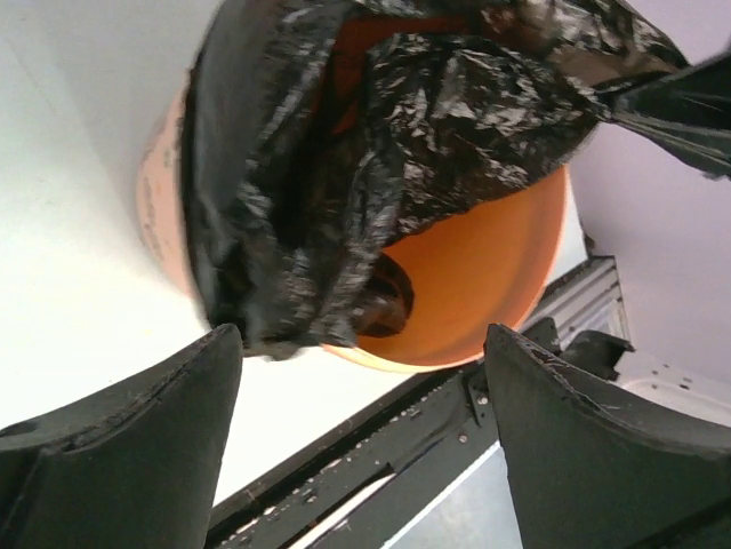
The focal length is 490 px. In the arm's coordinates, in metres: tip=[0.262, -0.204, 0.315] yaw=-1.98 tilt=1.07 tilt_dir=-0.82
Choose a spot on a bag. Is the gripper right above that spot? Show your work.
Bag: at (384, 150)
Where the gripper would land: (267, 326)
Offset right in the picture ~ 0.060 m
Offset up in the picture ~ 0.085 m
Picture right, in the arm's axes = (cos(yaw), sin(yaw)) = (cos(-1.98), sin(-1.98)) = (-0.398, -0.917)
Picture up, in the arm's axes = (-sin(yaw), cos(yaw)) = (0.917, -0.398)
Move = offset right * picture right + offset up * picture up = 0.060 * (-0.398, -0.917) + 0.085 * (0.917, -0.398) = (0.054, -0.089) m
Target = tip + move = (0.262, -0.204) + (0.054, -0.089) = (0.316, -0.293) m
Length of the move = sqrt(0.054**2 + (-0.089)**2) = 0.104 m
Lined up (within 0.02 m)? 0.104 >= 0.02, so no
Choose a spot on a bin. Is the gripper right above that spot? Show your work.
Bin: at (486, 276)
Where the gripper would land: (267, 326)
Offset right in the picture ~ 0.178 m
Offset up in the picture ~ 0.028 m
Picture right, in the arm's axes = (cos(yaw), sin(yaw)) = (cos(-1.98), sin(-1.98)) = (-0.398, -0.917)
Picture up, in the arm's axes = (-sin(yaw), cos(yaw)) = (0.917, -0.398)
Move = offset right * picture right + offset up * picture up = 0.178 * (-0.398, -0.917) + 0.028 * (0.917, -0.398) = (-0.045, -0.174) m
Target = tip + move = (0.262, -0.204) + (-0.045, -0.174) = (0.217, -0.378) m
Length of the move = sqrt((-0.045)**2 + (-0.174)**2) = 0.180 m
Lined up (within 0.02 m)? 0.180 >= 0.02, so no
